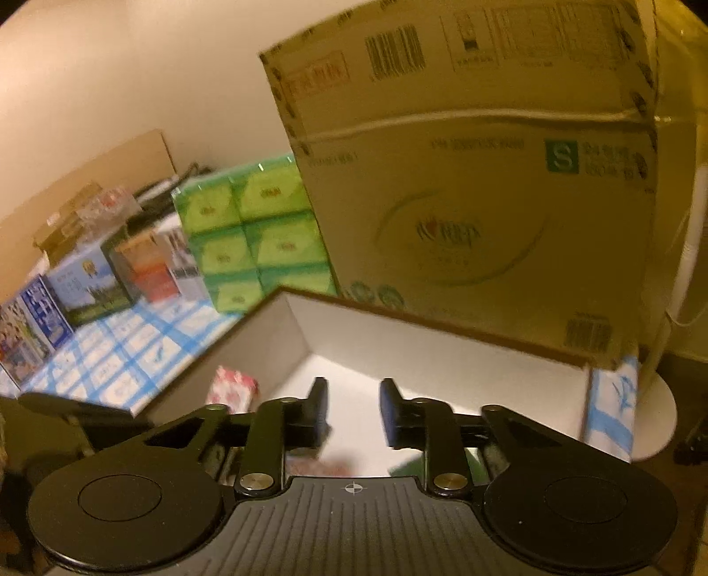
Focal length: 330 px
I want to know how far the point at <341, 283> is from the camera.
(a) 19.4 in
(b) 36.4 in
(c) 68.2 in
(a) 19.4 in

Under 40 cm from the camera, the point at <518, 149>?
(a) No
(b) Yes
(b) Yes

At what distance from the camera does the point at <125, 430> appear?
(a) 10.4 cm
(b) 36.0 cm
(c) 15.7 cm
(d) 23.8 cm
(c) 15.7 cm

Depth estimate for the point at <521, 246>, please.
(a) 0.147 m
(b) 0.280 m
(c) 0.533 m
(b) 0.280 m

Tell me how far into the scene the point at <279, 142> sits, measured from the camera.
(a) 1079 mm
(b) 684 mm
(a) 1079 mm

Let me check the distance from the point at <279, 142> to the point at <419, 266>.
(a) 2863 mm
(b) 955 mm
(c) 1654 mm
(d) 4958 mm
(b) 955 mm

